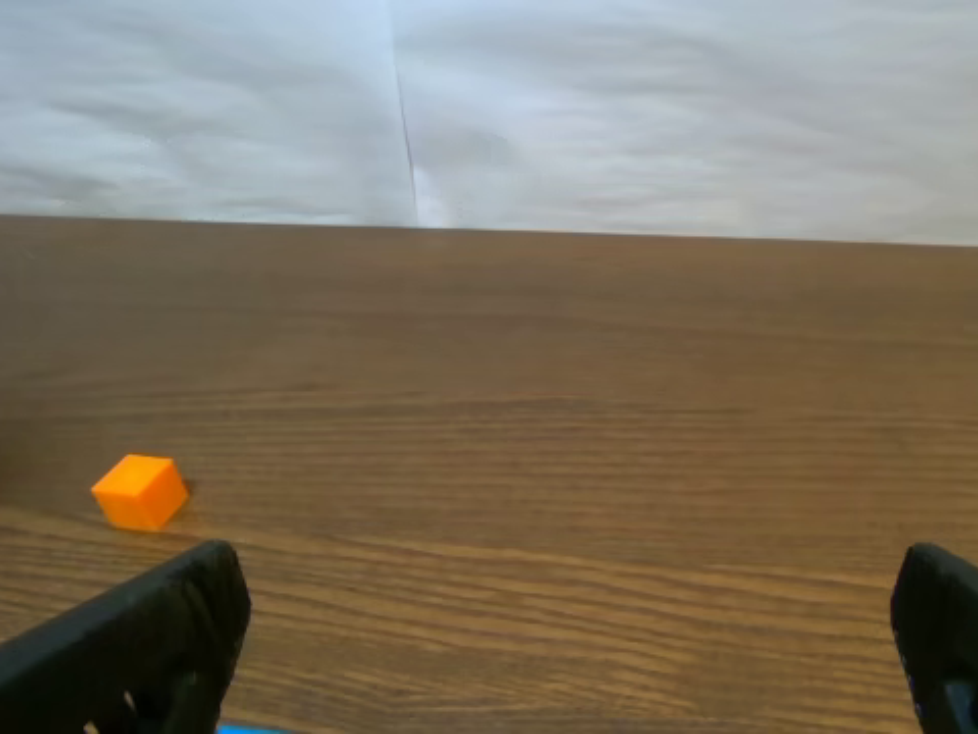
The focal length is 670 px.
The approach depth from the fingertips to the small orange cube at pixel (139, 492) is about 17.9 cm.
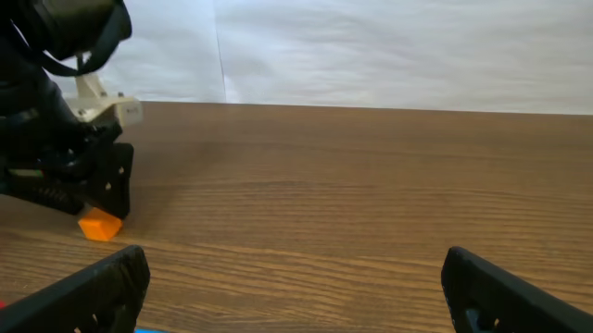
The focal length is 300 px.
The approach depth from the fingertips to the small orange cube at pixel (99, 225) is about 17.8 cm.
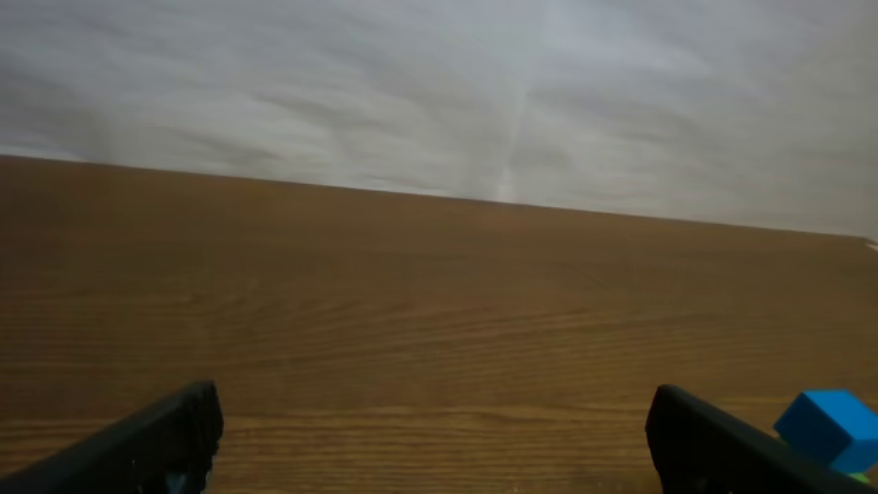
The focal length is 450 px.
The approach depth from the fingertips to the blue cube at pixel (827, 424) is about 9.5 cm.
